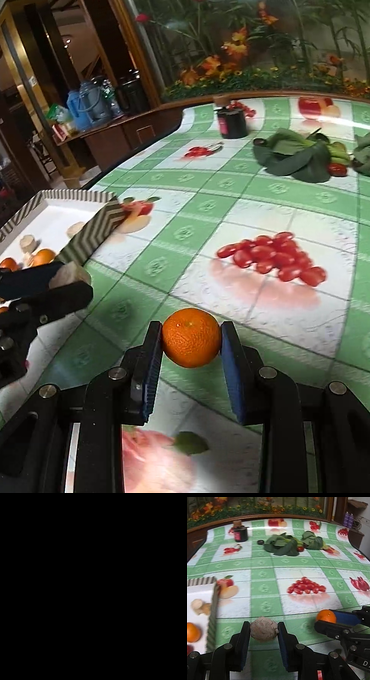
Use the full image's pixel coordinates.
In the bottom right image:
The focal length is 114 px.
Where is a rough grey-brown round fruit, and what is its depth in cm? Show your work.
Pixel: (263, 631)
Edge pixels: (263, 616), (265, 641)
Size in the image = √((265 - 263)² + (641 - 616)²) = 25 px
Actual size ≈ 2.6 cm
Distance = focal length · actual size / size in the image = 114 · 2.6 / 25 = 11.9 cm
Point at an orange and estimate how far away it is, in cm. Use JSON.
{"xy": [327, 616], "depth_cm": 13.7}
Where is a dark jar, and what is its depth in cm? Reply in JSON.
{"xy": [241, 533], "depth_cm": 38.9}
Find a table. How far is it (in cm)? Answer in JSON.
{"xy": [264, 573], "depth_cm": 27.6}
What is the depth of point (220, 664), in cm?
5.9
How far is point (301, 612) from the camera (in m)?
0.202
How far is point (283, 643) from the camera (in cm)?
8.6
